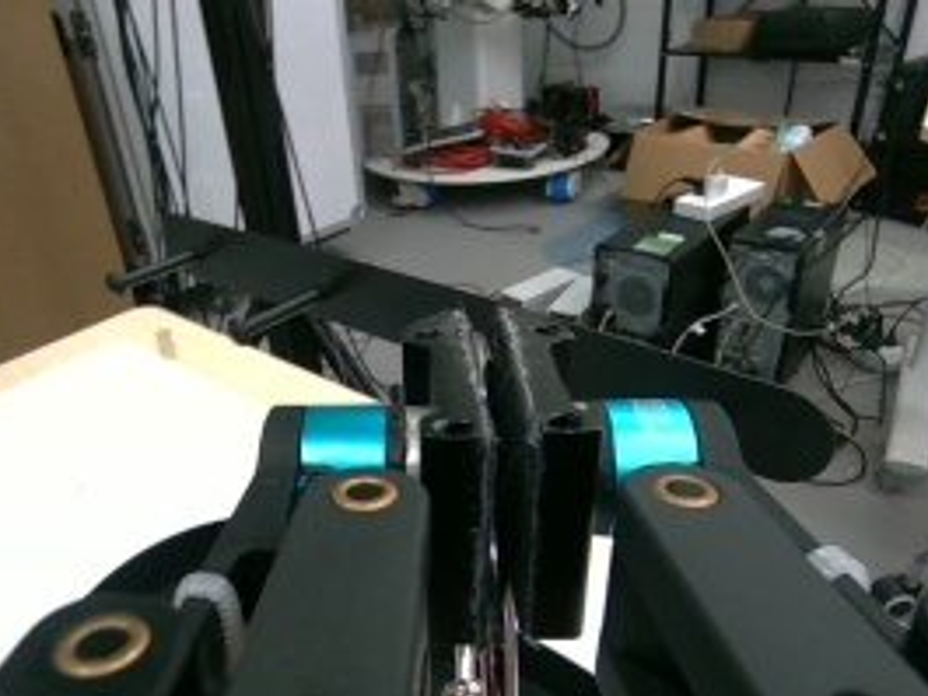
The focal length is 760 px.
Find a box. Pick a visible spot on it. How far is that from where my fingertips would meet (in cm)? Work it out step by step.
Where the fingertips would meet: pixel (480, 462), depth ≈ 11.2 cm
Box: pixel (695, 141), depth ≈ 236.4 cm
Ahead = object depth − fingertip depth = 236.4 − 11.2 = 225.2 cm
Right of the fingertips ≈ 84.8 cm
Down from the fingertips ≈ -87.0 cm
Total distance = √(ahead² + right² + down²) = √(225.2² + 84.8² + (-87.0)²) = 255.9 cm
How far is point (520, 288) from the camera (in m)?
1.827
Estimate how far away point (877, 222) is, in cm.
242.2
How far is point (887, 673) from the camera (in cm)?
5.1
